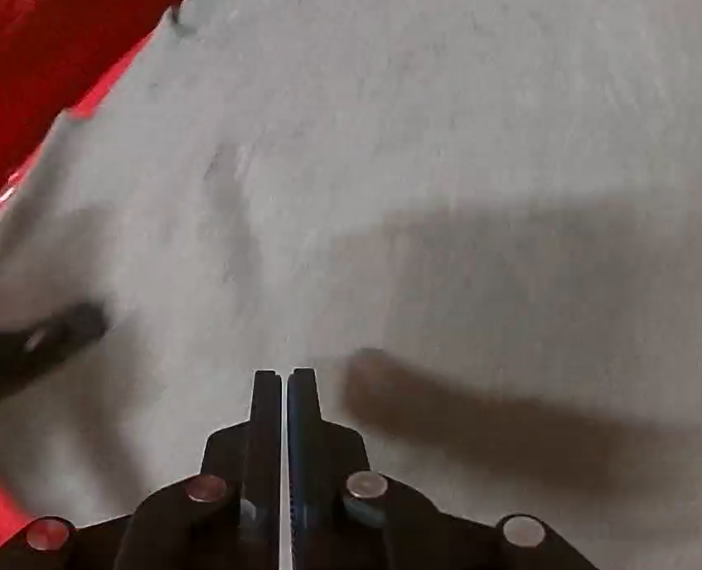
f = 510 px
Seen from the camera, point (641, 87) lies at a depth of 13.3cm.
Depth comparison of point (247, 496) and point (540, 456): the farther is point (540, 456).
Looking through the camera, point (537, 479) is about 12.6cm away.
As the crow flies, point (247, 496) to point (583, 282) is 10.5cm.
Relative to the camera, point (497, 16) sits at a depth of 15.7cm.
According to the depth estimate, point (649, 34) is 13.2cm from the camera.
